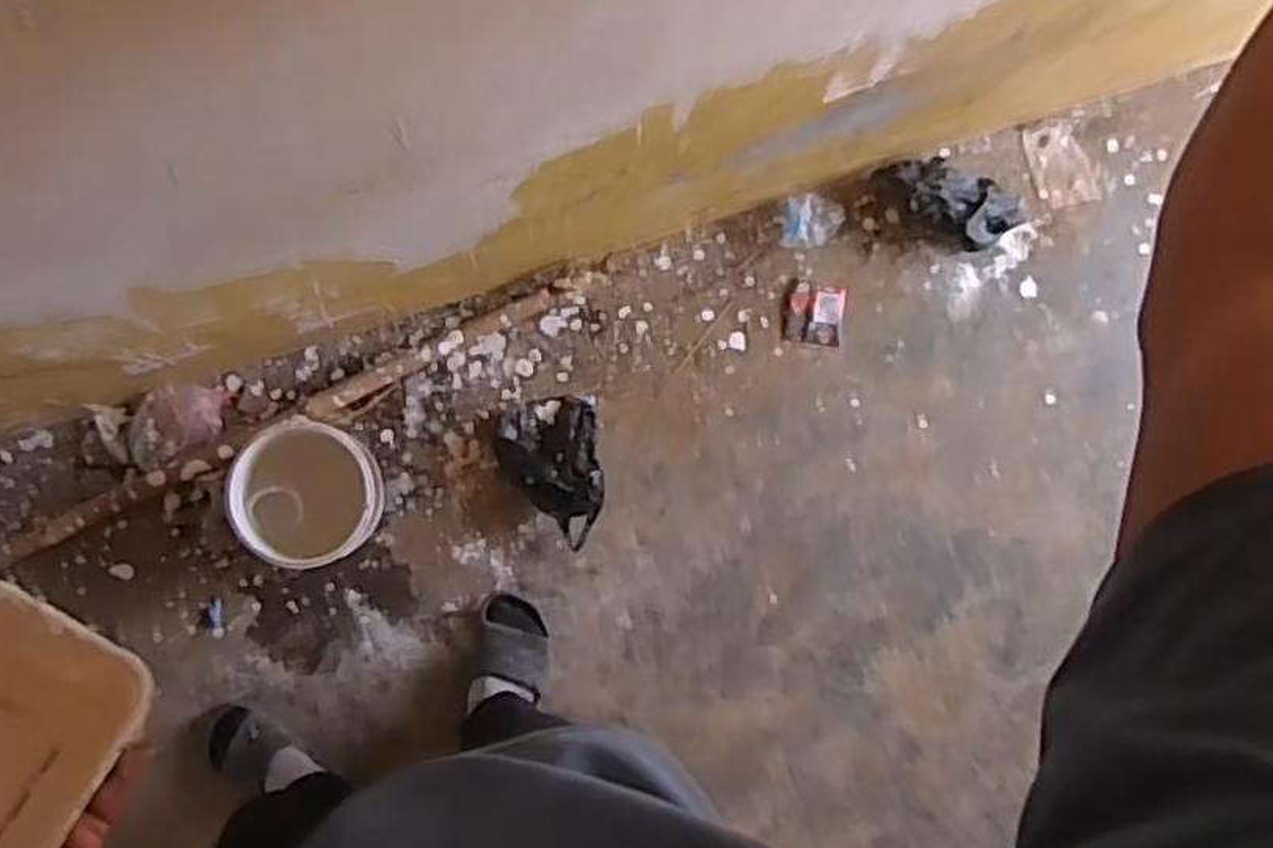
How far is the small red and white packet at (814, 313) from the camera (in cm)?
147.7
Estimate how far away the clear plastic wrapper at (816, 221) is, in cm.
146.4
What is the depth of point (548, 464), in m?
1.342
